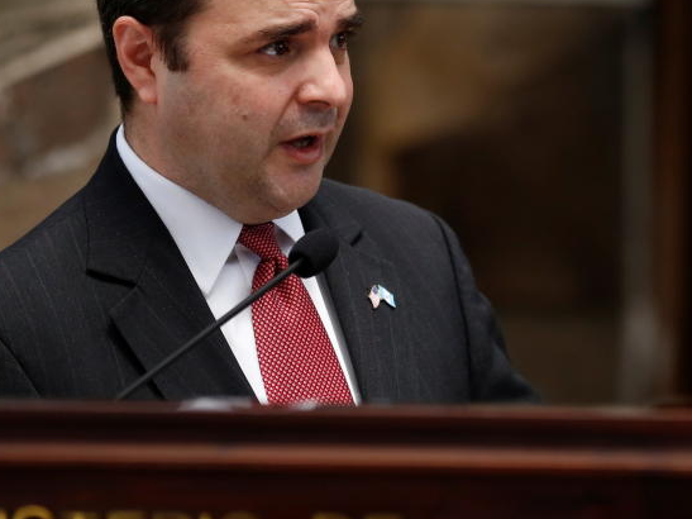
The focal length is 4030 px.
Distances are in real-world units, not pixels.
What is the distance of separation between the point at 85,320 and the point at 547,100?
5.32 m

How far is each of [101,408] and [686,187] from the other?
18.7 feet

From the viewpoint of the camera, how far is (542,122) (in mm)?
9496

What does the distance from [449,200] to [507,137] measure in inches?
8.1

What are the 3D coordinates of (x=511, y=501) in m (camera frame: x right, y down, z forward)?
(0.13, 0.19, 3.23)

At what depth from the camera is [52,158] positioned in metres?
8.23

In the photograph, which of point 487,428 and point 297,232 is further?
point 297,232

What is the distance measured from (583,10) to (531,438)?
6452 millimetres

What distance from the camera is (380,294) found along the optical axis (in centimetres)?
468

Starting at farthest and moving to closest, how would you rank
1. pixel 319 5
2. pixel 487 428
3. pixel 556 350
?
pixel 556 350
pixel 319 5
pixel 487 428

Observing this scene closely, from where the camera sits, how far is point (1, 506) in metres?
3.28

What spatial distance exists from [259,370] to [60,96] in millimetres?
4029

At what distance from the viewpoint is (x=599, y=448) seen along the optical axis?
127 inches

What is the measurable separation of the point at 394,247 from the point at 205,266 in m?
0.54

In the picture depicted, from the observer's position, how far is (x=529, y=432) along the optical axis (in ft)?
10.6

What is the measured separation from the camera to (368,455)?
128 inches

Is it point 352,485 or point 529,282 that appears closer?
point 352,485

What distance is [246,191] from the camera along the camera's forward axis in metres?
4.42

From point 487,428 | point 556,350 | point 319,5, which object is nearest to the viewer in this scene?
point 487,428

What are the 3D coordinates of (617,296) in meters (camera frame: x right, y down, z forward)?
(0.64, 0.09, 9.49)

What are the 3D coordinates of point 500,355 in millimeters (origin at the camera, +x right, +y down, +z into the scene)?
(190, 118, 4963)

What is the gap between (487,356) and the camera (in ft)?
16.1

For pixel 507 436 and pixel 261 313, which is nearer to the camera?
pixel 507 436
